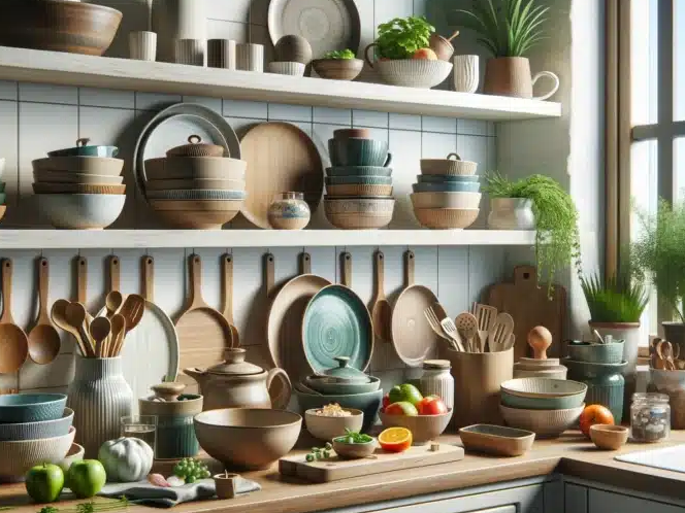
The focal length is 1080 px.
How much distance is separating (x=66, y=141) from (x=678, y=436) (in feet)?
5.56

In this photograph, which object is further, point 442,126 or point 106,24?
point 442,126

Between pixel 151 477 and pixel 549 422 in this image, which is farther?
pixel 549 422

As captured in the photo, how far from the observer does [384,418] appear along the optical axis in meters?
2.66

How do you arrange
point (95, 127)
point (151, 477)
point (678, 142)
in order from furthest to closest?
point (678, 142)
point (95, 127)
point (151, 477)

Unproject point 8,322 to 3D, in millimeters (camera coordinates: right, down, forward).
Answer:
(-765, 152, 2476)

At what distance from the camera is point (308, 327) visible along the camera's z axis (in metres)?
2.95

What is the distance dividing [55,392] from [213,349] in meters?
0.43

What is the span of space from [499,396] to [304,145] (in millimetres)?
864

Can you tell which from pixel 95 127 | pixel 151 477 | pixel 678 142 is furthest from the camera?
pixel 678 142

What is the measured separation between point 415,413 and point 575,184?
3.18 feet

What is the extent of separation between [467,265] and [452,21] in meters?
0.75

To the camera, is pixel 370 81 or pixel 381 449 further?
pixel 370 81

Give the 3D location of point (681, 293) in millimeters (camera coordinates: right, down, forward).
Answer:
(923, 100, 2945)

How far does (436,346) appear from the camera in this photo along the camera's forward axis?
127 inches

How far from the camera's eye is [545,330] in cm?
301

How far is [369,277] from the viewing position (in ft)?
10.2

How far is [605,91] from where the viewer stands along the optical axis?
327 centimetres

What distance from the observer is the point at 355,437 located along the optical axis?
2.42m

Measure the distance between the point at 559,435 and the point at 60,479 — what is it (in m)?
1.33

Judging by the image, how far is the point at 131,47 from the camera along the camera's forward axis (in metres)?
2.49

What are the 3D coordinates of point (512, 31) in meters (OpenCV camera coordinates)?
(0.50, -0.66, 3.16)

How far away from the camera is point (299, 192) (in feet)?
9.53
